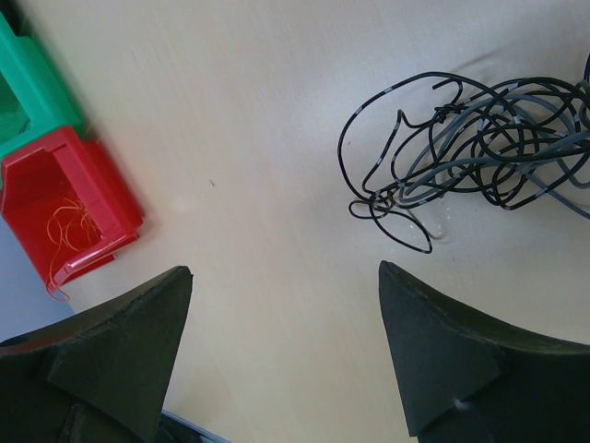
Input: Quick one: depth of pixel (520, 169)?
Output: approx. 5.9 in
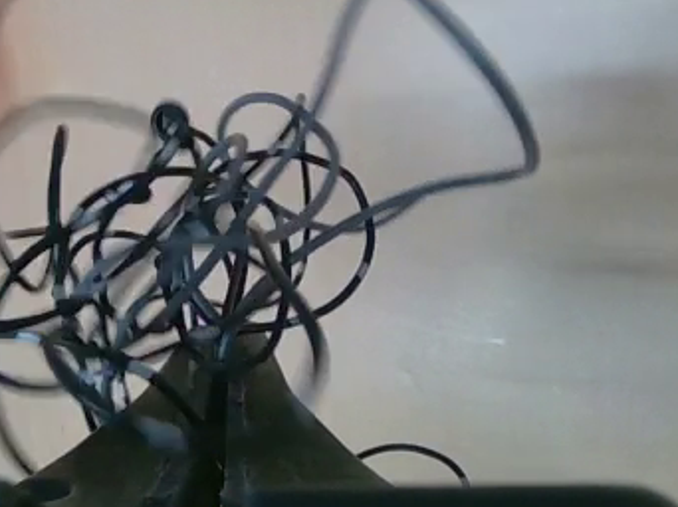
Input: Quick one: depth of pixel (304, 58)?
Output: approx. 9.2 in
